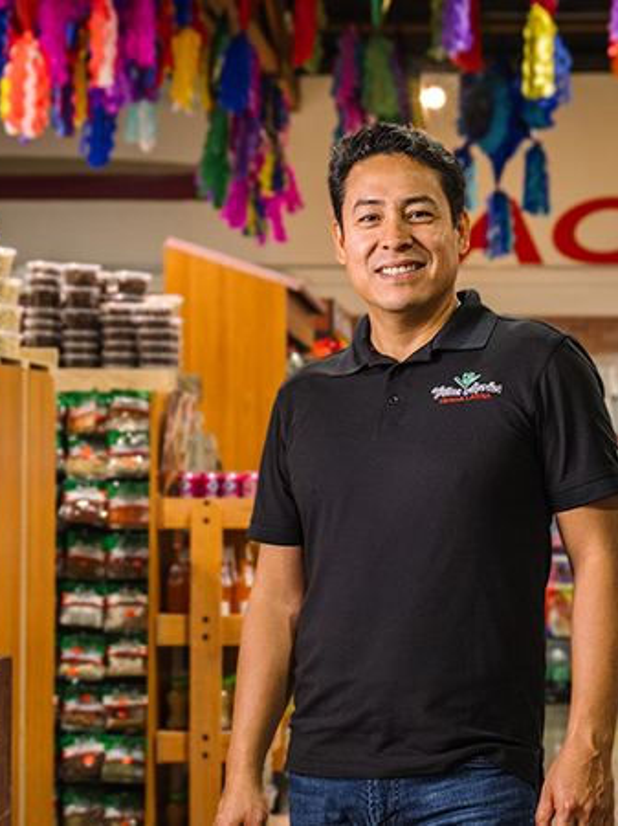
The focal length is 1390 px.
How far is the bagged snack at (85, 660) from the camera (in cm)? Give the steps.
Opposite edges: (58, 657), (106, 657)
Physical size ≈ 18.1 cm
Apparent size = 106 - 58 = 48 px
Depth = focal length · physical size / apparent size = 1390 · 18.1 / 48 = 524.1 cm
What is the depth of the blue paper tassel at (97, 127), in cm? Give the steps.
Opposite edges: (98, 98), (89, 166)
Physical size ≈ 37.0 cm
Apparent size = √((98 - 89)² + (166 - 98)²) = 69 px
Depth = focal length · physical size / apparent size = 1390 · 37.0 / 69 = 745.4 cm
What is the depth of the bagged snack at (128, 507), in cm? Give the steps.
Opposite edges: (128, 481), (128, 528)
Physical size ≈ 17.8 cm
Apparent size = 528 - 481 = 47 px
Depth = focal length · physical size / apparent size = 1390 · 17.8 / 47 = 526.4 cm
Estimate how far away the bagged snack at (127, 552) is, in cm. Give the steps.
Opposite edges: (128, 531), (128, 580)
Physical size ≈ 18.2 cm
Apparent size = 580 - 531 = 49 px
Depth = focal length · physical size / apparent size = 1390 · 18.2 / 49 = 516.3 cm
